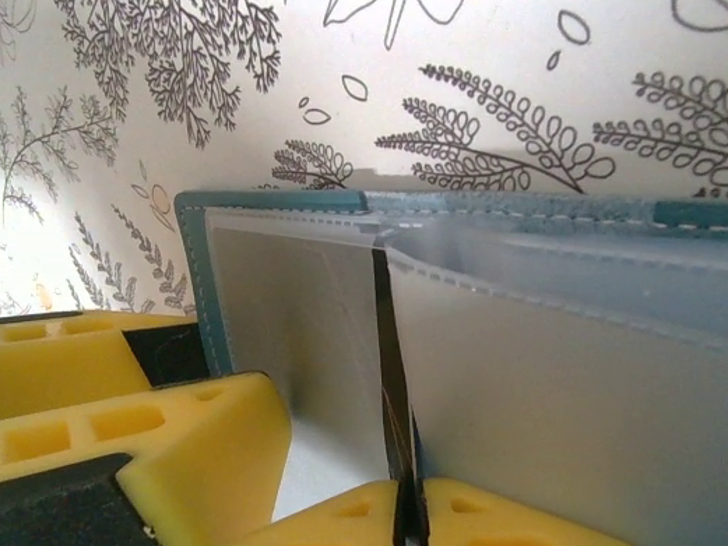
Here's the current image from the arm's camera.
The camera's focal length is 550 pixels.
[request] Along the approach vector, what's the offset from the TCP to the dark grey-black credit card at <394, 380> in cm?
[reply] 1.0 centimetres
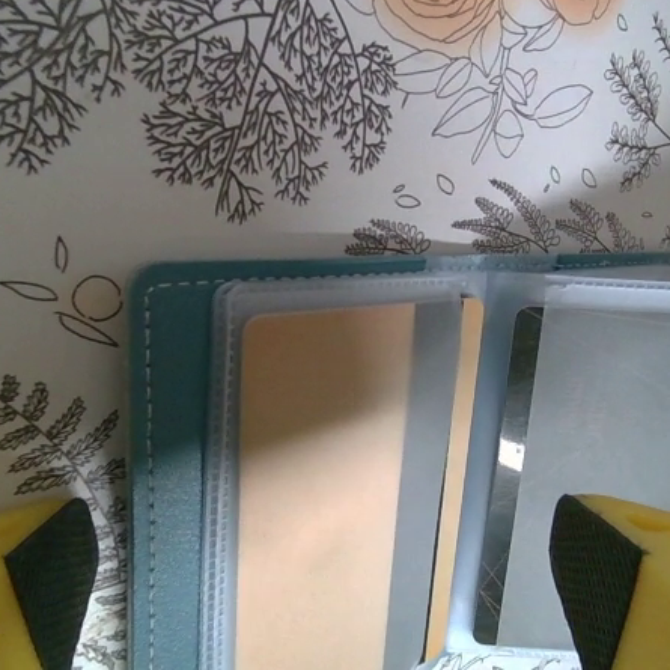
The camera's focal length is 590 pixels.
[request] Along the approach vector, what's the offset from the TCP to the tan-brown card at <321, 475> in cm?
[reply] 1.4 centimetres
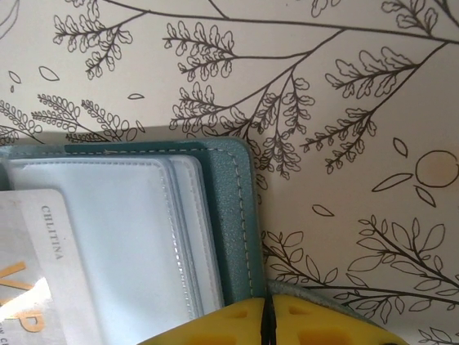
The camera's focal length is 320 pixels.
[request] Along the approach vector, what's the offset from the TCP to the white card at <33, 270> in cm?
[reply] 1.1 centimetres
